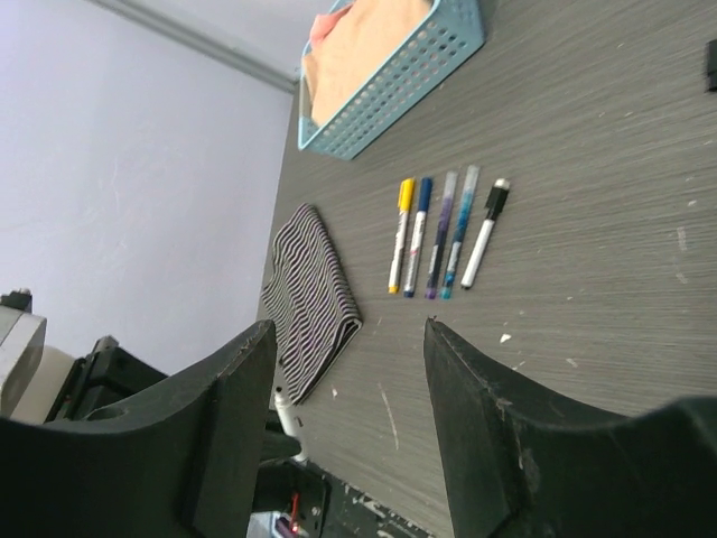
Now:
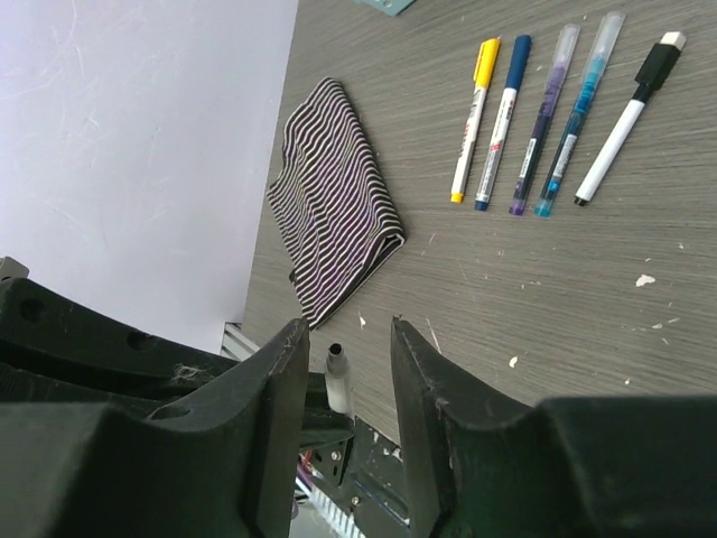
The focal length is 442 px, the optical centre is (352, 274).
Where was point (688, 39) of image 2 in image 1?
[511, 183]
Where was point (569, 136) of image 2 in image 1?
[455, 243]
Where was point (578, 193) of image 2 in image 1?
[462, 281]
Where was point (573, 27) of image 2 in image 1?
[452, 173]
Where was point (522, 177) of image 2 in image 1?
[431, 272]
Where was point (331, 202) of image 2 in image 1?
[309, 298]
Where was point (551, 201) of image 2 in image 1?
[449, 287]
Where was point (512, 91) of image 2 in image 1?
[422, 213]
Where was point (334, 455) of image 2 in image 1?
[314, 511]
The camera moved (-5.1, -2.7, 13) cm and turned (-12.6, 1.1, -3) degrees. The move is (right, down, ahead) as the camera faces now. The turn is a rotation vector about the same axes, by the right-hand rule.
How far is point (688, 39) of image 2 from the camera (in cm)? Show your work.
In image 1: (511, 183)
Lens distortion: small
With the camera's turn undone = (511, 183) rotated by (12.6, -1.1, 3) degrees = (520, 85)
Shift in x = 520 − 688 = -168 px
Pixels from centre = 520 − 352 = 168 px
Depth = (focal length × move right − pixels from centre × move ahead) ÷ shift = (442 × (-5.1) − 168 × 13) ÷ (-168) = (-2254.2 − 2184) ÷ (-168) = -4438.2 ÷ (-168) = 26.4 cm
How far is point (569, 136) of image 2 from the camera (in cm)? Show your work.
In image 1: (455, 243)
Lens distortion: small
With the camera's turn undone = (455, 243) rotated by (12.6, -1.1, 3) degrees = (454, 148)
Shift in x = 454 − 569 = -115 px
Pixels from centre = 454 − 352 = 102 px
Depth = (focal length × move right − pixels from centre × move ahead) ÷ shift = (442 × (-5.1) − 102 × 13) ÷ (-115) = (-2254.2 − 1326) ÷ (-115) = -3580.2 ÷ (-115) = 31.1 cm
